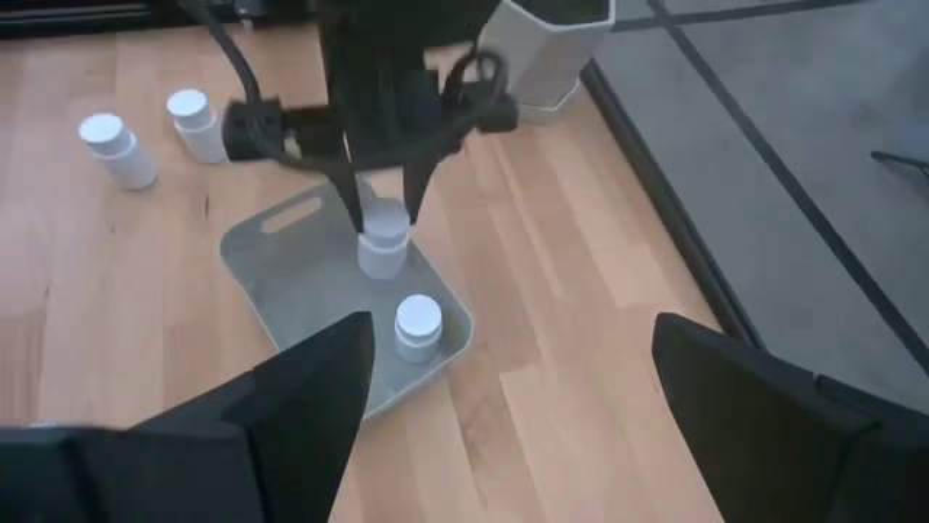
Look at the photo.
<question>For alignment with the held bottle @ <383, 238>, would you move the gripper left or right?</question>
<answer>My answer: left.</answer>
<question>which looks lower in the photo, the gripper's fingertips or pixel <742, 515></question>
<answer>Pixel <742, 515> is lower in the photo.</answer>
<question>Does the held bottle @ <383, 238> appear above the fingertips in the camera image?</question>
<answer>Yes.</answer>
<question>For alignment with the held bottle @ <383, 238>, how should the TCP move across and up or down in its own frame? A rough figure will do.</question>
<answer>Shift 7cm left and 5cm down.</answer>
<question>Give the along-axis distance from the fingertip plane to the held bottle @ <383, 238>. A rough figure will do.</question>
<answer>Around 24cm forward.</answer>
